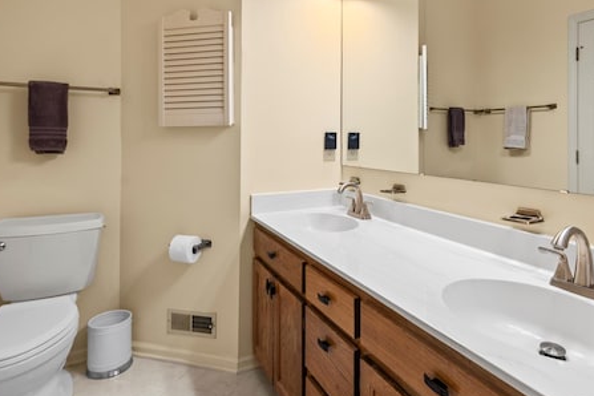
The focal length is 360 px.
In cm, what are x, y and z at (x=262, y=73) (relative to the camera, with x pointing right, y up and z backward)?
(-17, 63, -182)

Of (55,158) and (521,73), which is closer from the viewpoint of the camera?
(521,73)

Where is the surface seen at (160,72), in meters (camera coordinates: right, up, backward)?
(-0.68, 0.65, -1.90)

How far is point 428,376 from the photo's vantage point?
0.77m

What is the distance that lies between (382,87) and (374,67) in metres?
0.13

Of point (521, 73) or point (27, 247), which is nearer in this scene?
point (521, 73)

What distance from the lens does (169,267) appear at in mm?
2045

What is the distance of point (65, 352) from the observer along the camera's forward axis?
5.42 ft

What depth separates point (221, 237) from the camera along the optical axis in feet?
6.33

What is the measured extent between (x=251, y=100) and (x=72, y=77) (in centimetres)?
97

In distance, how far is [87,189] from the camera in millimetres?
2089

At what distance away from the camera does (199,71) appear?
1.82 meters

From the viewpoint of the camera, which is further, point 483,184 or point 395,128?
point 395,128

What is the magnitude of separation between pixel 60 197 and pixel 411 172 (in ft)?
5.90

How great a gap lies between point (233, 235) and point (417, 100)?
44.0 inches

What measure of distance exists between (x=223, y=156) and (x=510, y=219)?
132cm

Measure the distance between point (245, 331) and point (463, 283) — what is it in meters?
1.31

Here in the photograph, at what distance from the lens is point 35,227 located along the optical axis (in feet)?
5.98

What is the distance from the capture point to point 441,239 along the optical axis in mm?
1373

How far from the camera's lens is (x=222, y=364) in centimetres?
201

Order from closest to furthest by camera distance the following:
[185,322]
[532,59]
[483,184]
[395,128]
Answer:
[532,59]
[483,184]
[395,128]
[185,322]

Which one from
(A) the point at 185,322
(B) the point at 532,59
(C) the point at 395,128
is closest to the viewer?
(B) the point at 532,59

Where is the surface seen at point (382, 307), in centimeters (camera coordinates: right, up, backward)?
(22, -27, -92)
